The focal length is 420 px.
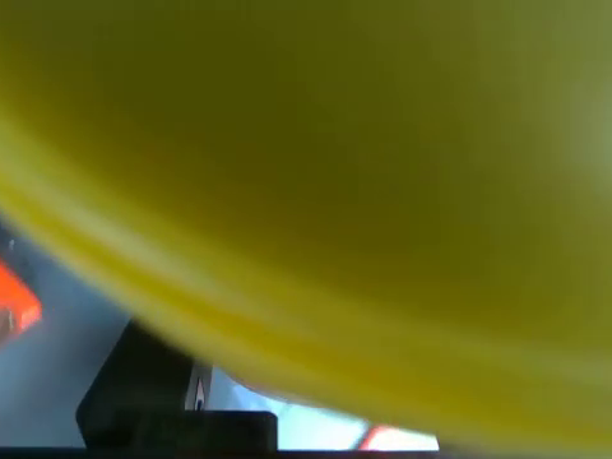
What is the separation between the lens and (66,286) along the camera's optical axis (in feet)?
1.100

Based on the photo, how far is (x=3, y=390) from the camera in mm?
286

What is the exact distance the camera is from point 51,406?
0.286m

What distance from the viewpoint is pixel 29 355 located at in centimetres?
30.2

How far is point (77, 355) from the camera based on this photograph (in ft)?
1.010

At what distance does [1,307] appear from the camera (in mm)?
282

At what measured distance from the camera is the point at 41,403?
0.286 m

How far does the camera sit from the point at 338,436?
0.310 meters

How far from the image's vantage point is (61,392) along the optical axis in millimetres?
292

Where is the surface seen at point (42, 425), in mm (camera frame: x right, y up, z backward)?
(-185, -138, -278)
